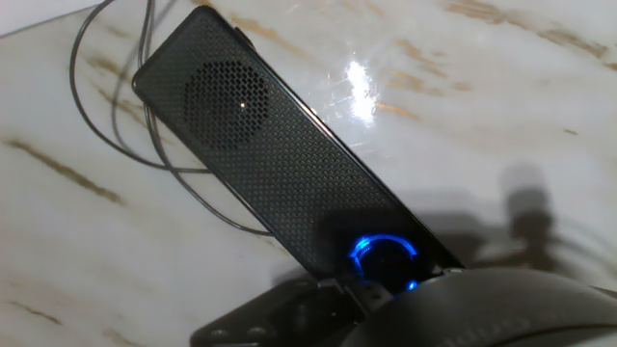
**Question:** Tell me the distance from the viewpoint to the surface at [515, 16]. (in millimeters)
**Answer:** ~267 mm.

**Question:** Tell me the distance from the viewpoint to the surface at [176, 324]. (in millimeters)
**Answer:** ~287 mm.

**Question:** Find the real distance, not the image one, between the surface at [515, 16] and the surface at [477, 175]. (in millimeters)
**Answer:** ~99 mm.

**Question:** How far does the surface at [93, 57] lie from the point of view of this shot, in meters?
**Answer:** ~0.283 m.

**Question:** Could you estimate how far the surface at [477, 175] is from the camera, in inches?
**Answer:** ~10.7 in.

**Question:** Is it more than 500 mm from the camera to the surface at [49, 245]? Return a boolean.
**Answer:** False

